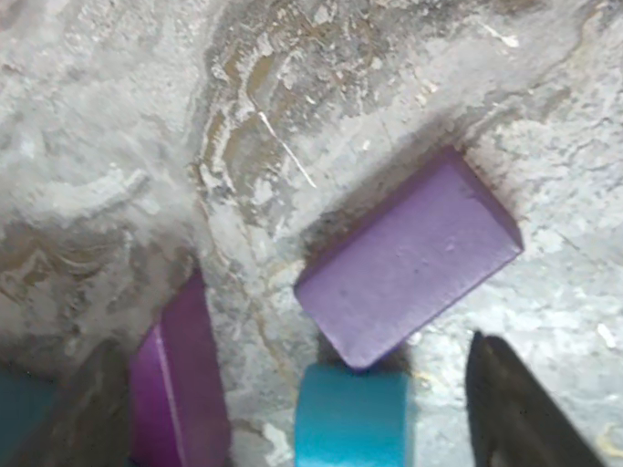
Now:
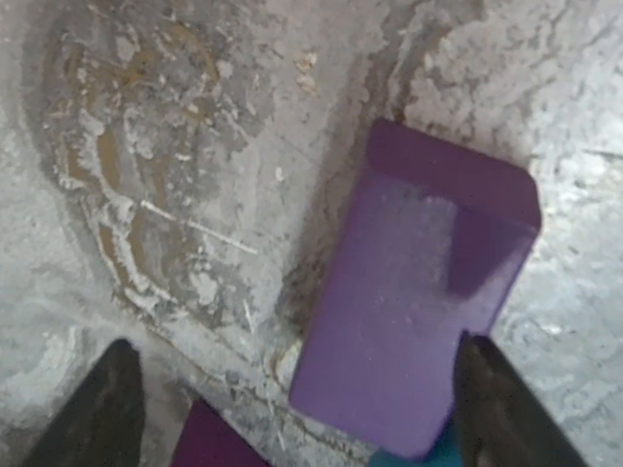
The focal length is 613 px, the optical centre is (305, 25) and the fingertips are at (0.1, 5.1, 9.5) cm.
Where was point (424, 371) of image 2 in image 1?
[393, 318]
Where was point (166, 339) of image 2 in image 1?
[205, 215]
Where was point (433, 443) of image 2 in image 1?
[370, 365]
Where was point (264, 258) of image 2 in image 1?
[317, 193]
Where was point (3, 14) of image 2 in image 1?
out of view
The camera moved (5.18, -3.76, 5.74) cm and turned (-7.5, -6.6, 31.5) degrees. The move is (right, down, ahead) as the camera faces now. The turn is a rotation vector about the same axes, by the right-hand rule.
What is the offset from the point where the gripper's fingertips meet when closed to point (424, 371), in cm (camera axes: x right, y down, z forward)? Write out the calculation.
In image 1: (393, 318)
Lens distortion: small
With the camera's turn undone = (393, 318) rotated by (7.5, 6.6, -31.5) degrees = (577, 132)
Disparity in y = 132 - 371 = -239 px
Pixels from centre = 132 - 25 = 107 px
Depth = (focal length * move down - pixels from centre * move ahead) / disparity = (613 * (-3.76) - 107 * 5.74) / (-239) = (-2304.88 - 614.18) / (-239) = -2919.06 / (-239) = 12.2 cm
Right of the camera: about 2.4 cm
Down from the camera: about 6.4 cm
From the fingertips = (right, down, depth) - fingertips = (2.4, 6.4, 12.2) - (0.1, 5.1, 9.5) = (2.3, 1.3, 2.7) cm
Would closing now pinch that exact spot? no
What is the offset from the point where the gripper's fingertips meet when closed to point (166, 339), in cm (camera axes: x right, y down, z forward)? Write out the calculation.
In image 1: (205, 215)
Lens distortion: small
With the camera's turn undone = (205, 215) rotated by (7.5, 6.6, -31.5) degrees = (364, 138)
Disparity in y = 138 - 339 = -201 px
Pixels from centre = 138 - 25 = 113 px
Depth = (focal length * move down - pixels from centre * move ahead) / disparity = (613 * (-3.76) - 113 * 5.74) / (-201) = (-2304.88 - 648.62) / (-201) = -2953.5 / (-201) = 14.7 cm
Right of the camera: about -3.3 cm
Down from the camera: about 7.0 cm
From the fingertips = (right, down, depth) - fingertips = (-3.3, 7.0, 14.7) - (0.1, 5.1, 9.5) = (-3.4, 1.9, 5.2) cm
Would closing now pinch that exact spot? no
